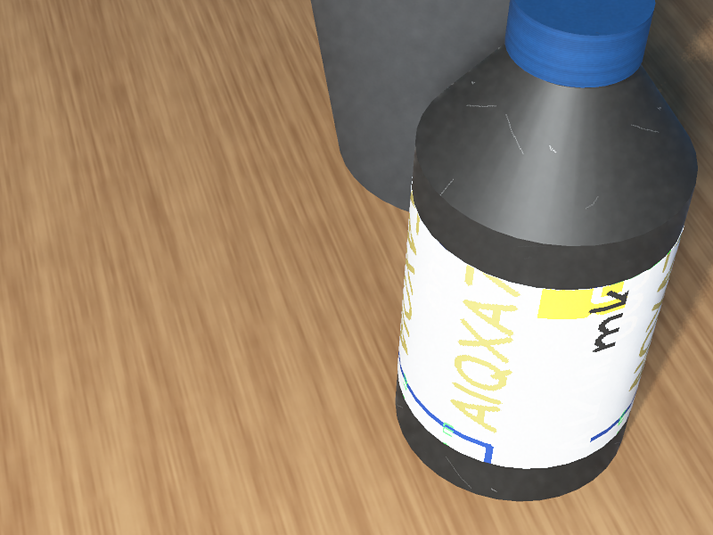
From where the picture was taken, the bottle seen at x=539, y=251 is about 28 cm away.
The z-distance from the camera to the surface at x=613, y=5 is 26 cm.
Along the camera's viewing axis, the surface at x=654, y=375 is 37 cm out.
Along the camera's viewing axis, the surface at x=168, y=195 is 42 cm out.
The camera is separated from the surface at x=375, y=17 by 36 cm.
Measured from the camera, the surface at x=533, y=25 is 26 cm away.
The distance of the bottle seen at x=539, y=251 from the surface at x=654, y=375 is about 11 cm.
